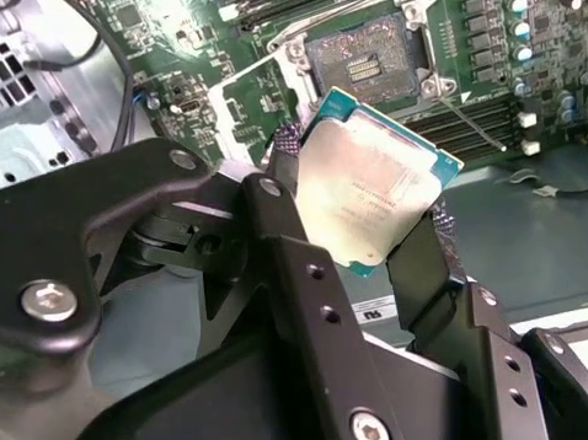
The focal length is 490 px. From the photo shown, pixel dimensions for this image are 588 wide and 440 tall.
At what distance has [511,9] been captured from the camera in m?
0.267

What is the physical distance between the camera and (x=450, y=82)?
0.296m

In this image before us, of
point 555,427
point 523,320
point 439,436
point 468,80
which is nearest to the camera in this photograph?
point 439,436

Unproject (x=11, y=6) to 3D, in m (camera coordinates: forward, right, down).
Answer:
(0.281, -0.158, -0.120)

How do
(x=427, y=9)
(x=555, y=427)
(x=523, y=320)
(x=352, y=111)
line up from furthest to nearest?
(x=427, y=9)
(x=523, y=320)
(x=352, y=111)
(x=555, y=427)

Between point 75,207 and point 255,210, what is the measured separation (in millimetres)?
34

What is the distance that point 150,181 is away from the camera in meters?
0.094

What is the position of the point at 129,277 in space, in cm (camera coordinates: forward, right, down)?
(9.9, -3.3, 1.1)

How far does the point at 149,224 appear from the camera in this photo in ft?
0.326

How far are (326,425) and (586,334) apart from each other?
7.60 inches

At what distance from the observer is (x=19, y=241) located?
68 mm

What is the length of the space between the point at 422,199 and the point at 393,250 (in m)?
0.022

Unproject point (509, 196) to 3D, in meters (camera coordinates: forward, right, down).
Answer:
(0.300, 0.135, -0.015)

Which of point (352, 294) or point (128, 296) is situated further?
point (128, 296)

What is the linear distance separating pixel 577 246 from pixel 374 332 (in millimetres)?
115

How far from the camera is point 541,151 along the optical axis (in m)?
0.317

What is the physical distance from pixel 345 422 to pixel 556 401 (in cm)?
6.2

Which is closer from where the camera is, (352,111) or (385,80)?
(352,111)

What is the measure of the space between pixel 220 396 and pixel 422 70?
27.0 cm

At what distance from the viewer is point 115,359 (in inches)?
11.99

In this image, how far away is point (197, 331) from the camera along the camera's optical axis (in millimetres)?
299

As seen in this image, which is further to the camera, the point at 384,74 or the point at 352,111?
the point at 384,74

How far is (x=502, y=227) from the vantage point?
0.911 feet
